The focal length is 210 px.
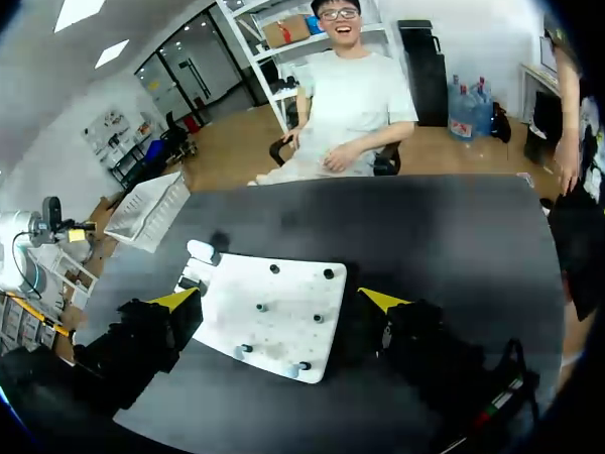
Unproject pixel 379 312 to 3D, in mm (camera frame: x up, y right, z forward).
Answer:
(-37, 34, 84)

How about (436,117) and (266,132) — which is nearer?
(436,117)

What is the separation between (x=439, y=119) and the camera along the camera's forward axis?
1523 millimetres

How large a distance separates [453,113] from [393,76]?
1262 millimetres

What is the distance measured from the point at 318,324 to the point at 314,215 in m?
0.18

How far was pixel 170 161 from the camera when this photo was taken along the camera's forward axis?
9.608 feet

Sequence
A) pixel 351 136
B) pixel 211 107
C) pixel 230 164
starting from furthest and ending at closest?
pixel 211 107
pixel 230 164
pixel 351 136

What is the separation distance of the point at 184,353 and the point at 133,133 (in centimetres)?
476.2

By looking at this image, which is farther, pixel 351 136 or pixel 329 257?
pixel 351 136

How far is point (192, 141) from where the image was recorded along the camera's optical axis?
3.53 m

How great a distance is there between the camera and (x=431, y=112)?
151.6cm

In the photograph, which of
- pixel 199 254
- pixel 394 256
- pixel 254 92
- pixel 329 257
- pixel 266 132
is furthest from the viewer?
pixel 254 92

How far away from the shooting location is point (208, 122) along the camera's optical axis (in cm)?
403.9

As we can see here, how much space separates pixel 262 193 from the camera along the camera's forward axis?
0.45 metres

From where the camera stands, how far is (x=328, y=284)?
27.1 cm

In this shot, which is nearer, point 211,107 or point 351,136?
point 351,136

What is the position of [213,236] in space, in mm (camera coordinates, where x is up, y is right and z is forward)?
(-21, -183, 414)

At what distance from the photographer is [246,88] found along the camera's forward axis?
3220mm

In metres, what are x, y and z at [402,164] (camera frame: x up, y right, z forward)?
(0.448, 0.750, 1.413)

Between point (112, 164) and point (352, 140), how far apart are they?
12.785 feet

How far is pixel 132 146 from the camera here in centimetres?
271.1

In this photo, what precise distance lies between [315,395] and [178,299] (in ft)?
0.67

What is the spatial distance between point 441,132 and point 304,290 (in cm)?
199.2
